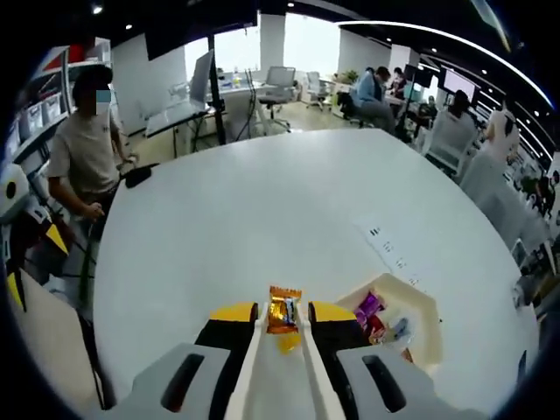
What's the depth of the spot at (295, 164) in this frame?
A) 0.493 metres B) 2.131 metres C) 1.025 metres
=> A)
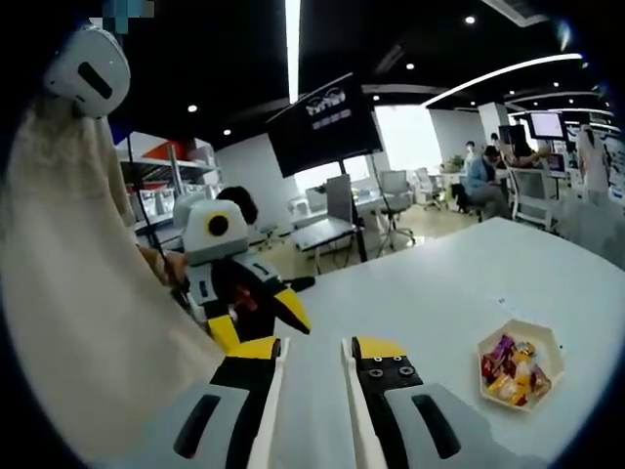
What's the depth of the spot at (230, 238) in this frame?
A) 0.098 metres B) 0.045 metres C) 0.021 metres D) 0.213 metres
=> D)
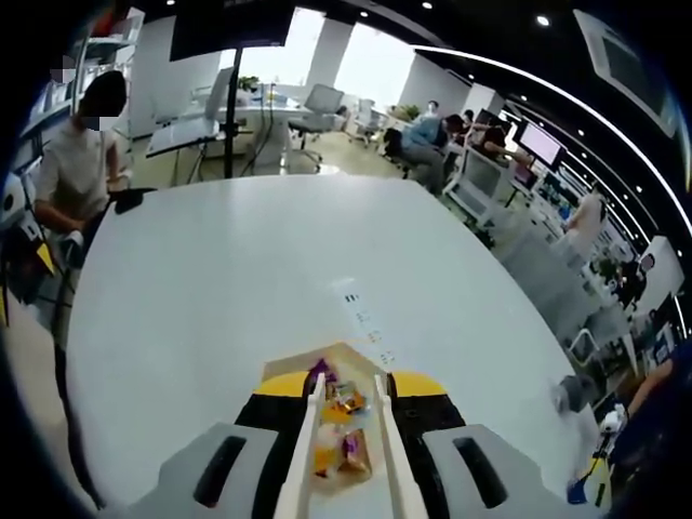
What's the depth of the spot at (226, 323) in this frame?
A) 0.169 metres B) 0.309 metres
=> B)
